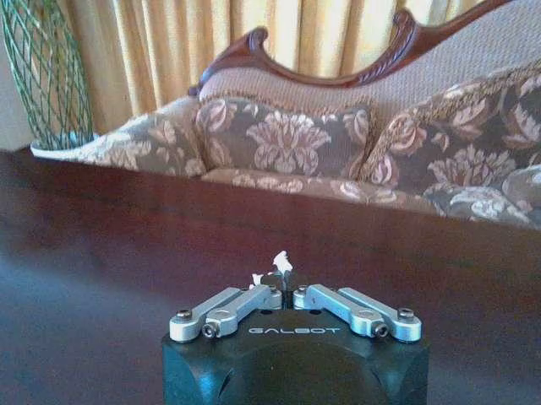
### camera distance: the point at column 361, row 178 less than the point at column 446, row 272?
No.

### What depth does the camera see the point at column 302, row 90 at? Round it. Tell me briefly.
Around 1.4 m.

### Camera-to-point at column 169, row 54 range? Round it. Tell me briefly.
Roughly 2.1 m from the viewpoint.

